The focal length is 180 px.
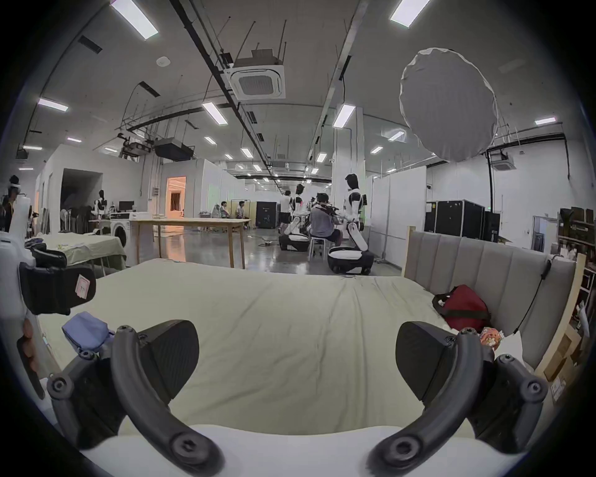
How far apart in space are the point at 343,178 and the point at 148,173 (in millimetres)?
7684

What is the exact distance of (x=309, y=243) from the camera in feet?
12.786

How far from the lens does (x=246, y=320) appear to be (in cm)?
57.2

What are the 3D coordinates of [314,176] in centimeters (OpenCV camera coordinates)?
(76.3, -281.3, 769.5)

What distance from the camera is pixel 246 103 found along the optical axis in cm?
493.4

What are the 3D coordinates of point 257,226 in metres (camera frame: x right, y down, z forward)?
(-1.779, -0.516, 7.568)

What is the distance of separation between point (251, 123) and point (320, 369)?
8.109 meters

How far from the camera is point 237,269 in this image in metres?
1.150

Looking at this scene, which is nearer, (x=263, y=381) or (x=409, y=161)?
(x=263, y=381)

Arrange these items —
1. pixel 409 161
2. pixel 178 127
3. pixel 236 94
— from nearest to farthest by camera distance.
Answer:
pixel 236 94 → pixel 178 127 → pixel 409 161

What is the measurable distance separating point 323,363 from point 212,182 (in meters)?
7.853

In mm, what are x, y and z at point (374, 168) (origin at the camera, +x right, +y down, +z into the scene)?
(3478, -3194, 7191)

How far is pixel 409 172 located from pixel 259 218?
6.208 meters

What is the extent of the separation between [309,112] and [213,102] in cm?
377.6

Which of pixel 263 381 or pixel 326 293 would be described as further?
pixel 326 293

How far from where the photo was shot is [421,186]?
2.207m

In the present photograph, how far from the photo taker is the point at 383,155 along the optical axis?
22.437 ft

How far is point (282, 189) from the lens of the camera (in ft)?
24.714

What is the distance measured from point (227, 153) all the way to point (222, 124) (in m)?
3.417

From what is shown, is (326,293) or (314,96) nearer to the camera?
(326,293)

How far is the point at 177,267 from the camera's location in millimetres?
1038

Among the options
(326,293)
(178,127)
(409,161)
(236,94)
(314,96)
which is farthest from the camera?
(409,161)

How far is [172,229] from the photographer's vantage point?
6122mm
